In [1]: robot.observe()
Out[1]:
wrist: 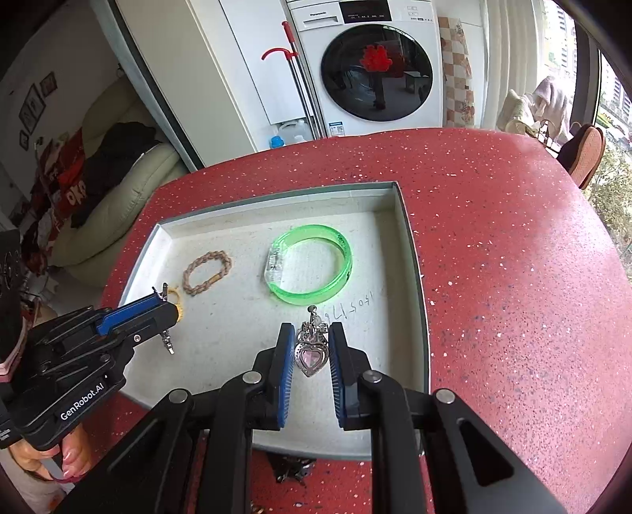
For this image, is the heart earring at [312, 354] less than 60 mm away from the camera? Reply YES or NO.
NO
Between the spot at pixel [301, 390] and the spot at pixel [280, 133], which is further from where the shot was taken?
The spot at pixel [280, 133]
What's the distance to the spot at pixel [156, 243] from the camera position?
267 mm
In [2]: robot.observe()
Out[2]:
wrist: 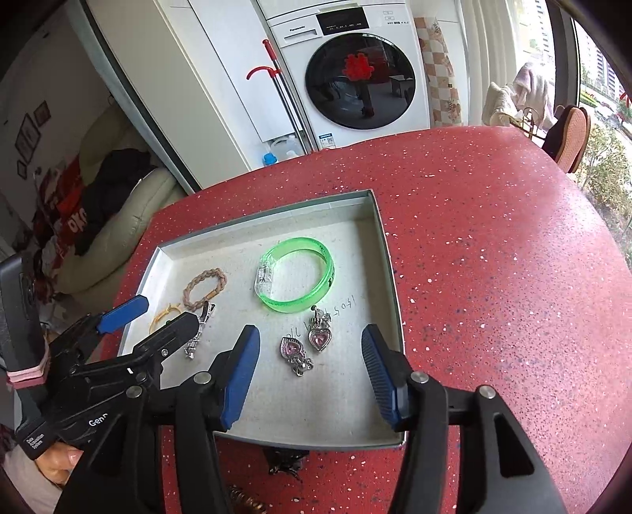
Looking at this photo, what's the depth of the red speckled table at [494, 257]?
173 mm
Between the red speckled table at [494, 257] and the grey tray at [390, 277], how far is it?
112 mm
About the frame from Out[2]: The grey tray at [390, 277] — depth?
165 mm
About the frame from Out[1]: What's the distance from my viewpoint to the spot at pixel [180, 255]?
270 mm
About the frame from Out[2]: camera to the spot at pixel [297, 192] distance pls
309 mm
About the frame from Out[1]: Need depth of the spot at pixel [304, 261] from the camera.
214 mm
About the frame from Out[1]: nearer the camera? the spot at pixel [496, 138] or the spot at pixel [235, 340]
The spot at pixel [235, 340]
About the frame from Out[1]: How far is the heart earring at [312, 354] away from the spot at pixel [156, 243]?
257 mm
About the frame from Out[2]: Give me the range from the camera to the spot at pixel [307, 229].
257 mm
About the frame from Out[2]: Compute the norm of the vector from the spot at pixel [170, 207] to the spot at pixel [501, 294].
559 mm
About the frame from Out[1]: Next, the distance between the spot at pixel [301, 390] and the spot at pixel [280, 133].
1199 mm
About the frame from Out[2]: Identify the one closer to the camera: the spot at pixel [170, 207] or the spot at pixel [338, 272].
The spot at pixel [338, 272]
